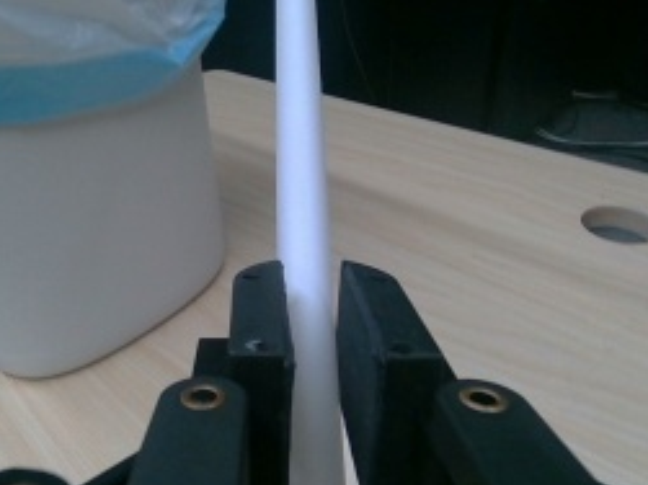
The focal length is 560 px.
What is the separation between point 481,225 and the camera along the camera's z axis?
0.423m

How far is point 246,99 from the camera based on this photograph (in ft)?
2.150

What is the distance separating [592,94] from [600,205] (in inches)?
77.31

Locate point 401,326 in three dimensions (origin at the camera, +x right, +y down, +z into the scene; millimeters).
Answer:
(11, 12, 80)

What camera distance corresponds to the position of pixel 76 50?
22.4cm

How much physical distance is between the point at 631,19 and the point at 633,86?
8.98 inches

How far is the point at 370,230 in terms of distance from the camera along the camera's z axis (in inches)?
16.61

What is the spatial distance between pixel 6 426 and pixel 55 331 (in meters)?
0.058

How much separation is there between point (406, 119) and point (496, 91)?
113.7cm

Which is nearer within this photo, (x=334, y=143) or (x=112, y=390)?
(x=112, y=390)

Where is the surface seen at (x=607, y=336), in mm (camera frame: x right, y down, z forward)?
(155, 53, 329)

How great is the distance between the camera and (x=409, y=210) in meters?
0.444

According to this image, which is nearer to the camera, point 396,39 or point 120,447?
point 120,447

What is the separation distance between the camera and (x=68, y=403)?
0.293 m

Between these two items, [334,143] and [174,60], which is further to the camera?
[334,143]

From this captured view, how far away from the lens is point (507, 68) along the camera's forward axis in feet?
5.189

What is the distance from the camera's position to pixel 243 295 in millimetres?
88

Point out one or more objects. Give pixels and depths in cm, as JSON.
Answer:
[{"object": "rod", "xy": [298, 112], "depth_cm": 13.9}]
